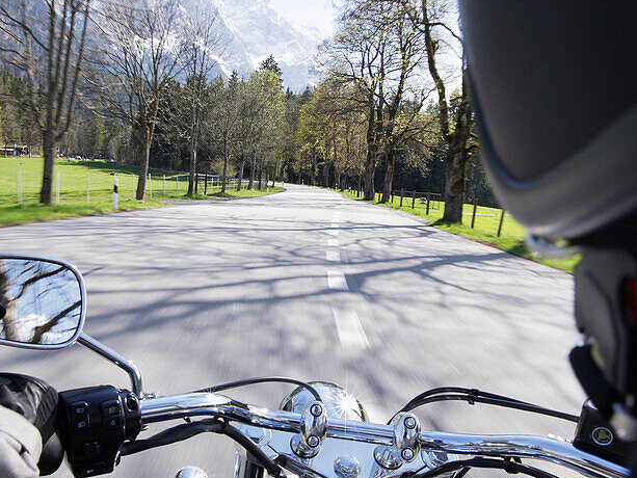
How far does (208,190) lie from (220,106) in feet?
21.6

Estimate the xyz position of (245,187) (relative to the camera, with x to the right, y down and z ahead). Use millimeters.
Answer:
(-7928, -5401, 57562)

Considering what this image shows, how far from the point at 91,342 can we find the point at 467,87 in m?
0.97

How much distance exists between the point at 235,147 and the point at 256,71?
742 inches

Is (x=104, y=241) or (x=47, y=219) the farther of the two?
(x=47, y=219)

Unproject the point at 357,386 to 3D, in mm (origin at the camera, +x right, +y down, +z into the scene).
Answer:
(242, 965, 3577)

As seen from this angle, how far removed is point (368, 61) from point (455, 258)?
2879 cm

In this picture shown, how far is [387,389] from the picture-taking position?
142 inches

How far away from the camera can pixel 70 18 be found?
56.2 ft

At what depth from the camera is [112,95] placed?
23.1m

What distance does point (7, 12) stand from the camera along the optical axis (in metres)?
15.7

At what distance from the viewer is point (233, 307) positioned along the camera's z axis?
5338 mm

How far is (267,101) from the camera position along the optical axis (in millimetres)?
49782

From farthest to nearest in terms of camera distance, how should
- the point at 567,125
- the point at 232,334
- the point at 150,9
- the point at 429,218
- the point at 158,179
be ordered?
the point at 158,179 → the point at 429,218 → the point at 150,9 → the point at 232,334 → the point at 567,125

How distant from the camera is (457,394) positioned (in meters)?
1.60

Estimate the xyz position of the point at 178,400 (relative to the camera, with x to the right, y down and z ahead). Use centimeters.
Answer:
(-31, 35, 114)

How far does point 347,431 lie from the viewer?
3.87 feet

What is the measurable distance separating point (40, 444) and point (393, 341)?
4103 mm

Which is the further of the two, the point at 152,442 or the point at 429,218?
the point at 429,218

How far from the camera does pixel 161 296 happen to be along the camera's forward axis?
18.0 feet

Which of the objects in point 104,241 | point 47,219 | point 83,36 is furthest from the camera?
point 83,36

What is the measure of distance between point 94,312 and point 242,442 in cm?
398
